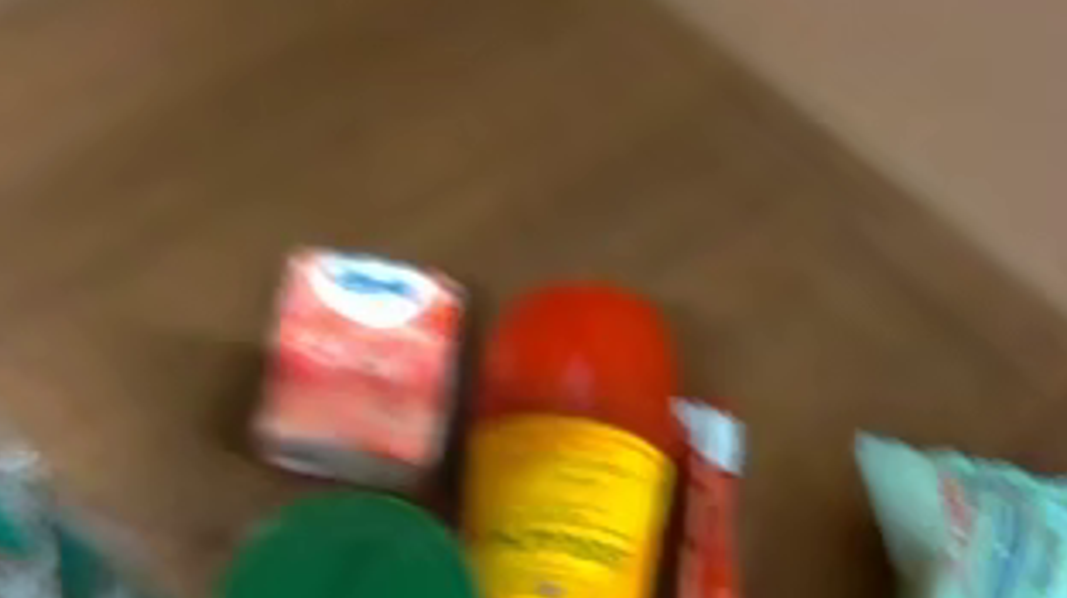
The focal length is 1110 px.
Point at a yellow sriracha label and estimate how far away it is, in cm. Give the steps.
Location: (569, 480)
Edge pixels: (470, 531), (651, 567)
Size in the image = √((651 − 470)² + (567 − 531)²) = 185 px
Actual size ≈ 5.4 cm
Distance from the camera = focal length × actual size ÷ size in the image = 1110 × 5.4 ÷ 185 = 32.4 cm
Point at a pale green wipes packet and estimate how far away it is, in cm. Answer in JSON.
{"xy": [986, 527], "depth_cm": 33.8}
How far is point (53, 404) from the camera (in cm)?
37.3
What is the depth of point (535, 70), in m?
0.467
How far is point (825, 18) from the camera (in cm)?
44.3
